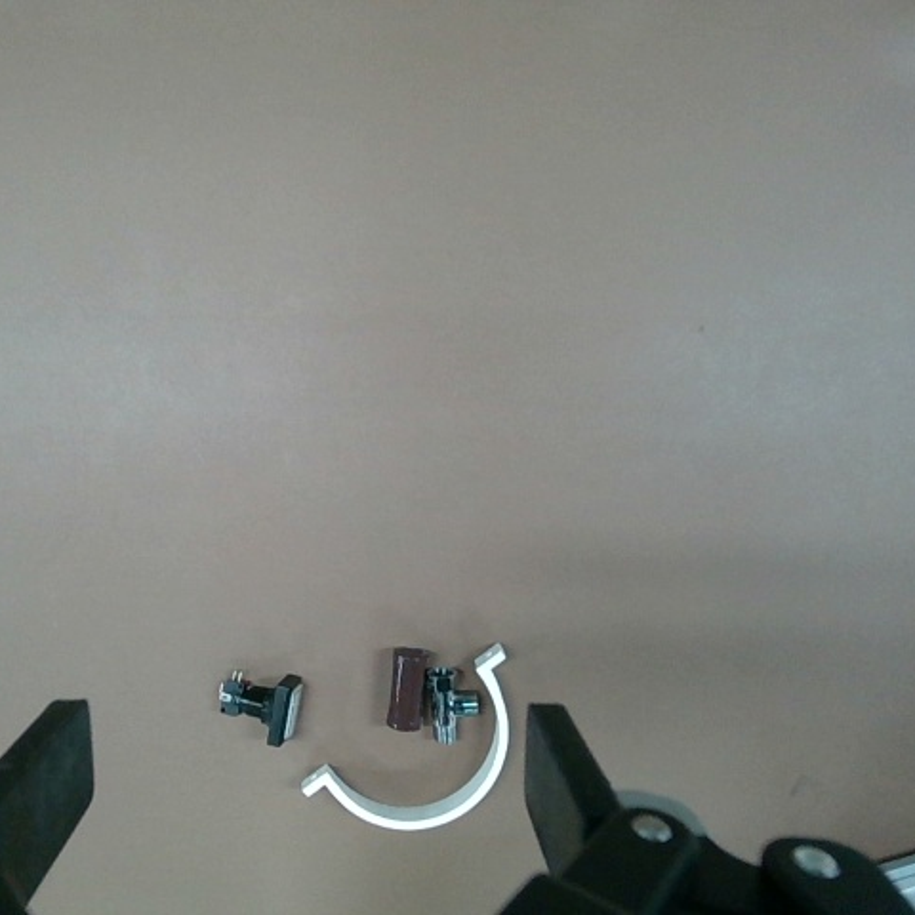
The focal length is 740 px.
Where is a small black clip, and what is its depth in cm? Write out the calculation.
Location: (267, 702)
Edges: (220, 706), (298, 711)
Size in pixels = √((298 − 220)² + (711 − 706)²) = 78 px
Actual size ≈ 6.4 cm
Distance from the camera = focal length × actual size / size in pixels = 740 × 6.4 / 78 = 60.7 cm
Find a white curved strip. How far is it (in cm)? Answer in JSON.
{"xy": [420, 820], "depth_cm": 59.6}
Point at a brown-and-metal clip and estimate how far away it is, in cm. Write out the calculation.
Location: (403, 689)
Edges: (404, 731), (410, 649)
Size in pixels = √((410 − 404)² + (731 − 649)²) = 82 px
Actual size ≈ 6.5 cm
Distance from the camera = focal length × actual size / size in pixels = 740 × 6.5 / 82 = 58.7 cm
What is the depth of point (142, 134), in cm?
60.6
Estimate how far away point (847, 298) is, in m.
0.590
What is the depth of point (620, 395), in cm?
59.8
